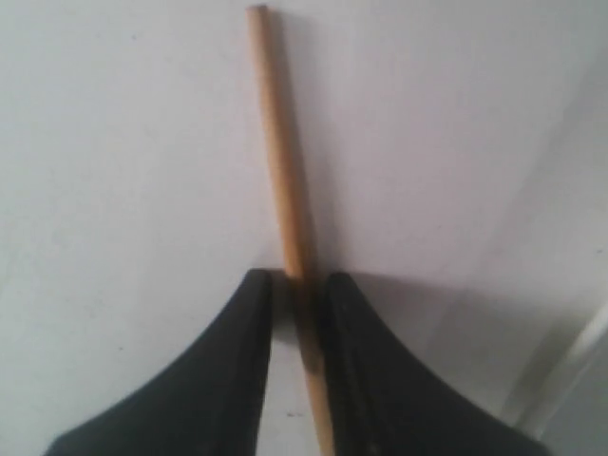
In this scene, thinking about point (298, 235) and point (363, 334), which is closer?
point (363, 334)

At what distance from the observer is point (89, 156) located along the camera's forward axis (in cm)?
10.8

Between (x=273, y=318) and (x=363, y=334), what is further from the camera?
(x=273, y=318)

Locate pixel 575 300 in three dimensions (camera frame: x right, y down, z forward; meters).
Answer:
(0.068, 0.023, 0.119)

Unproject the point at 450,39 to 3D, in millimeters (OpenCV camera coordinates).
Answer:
(32, -37, 102)

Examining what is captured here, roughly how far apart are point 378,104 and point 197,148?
43 mm

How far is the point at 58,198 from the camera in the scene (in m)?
0.111

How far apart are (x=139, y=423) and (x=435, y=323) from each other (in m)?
0.078

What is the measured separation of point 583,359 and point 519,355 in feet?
0.057

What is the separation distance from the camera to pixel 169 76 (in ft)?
0.338

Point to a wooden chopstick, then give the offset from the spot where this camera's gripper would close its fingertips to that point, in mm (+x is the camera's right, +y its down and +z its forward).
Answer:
[278, 162], offset (-5, -43, -11)

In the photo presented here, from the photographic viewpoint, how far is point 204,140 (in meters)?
0.107

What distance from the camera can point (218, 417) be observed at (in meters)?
0.070

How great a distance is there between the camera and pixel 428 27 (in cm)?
10.1

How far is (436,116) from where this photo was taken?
10.6 cm

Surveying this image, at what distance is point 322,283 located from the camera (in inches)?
4.65

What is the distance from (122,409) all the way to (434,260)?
0.077m
